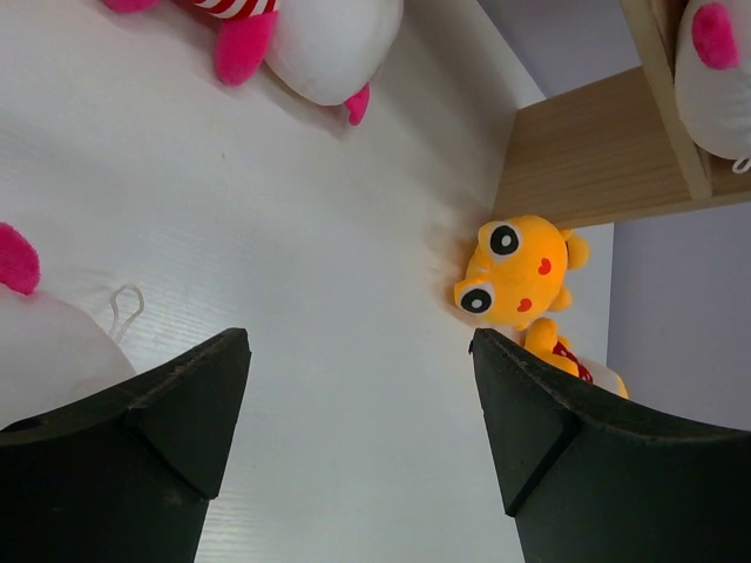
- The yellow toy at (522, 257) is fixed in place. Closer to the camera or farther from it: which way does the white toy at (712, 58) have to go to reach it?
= farther
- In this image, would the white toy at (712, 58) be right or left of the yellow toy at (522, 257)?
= right
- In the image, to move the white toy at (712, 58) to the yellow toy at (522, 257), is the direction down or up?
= down
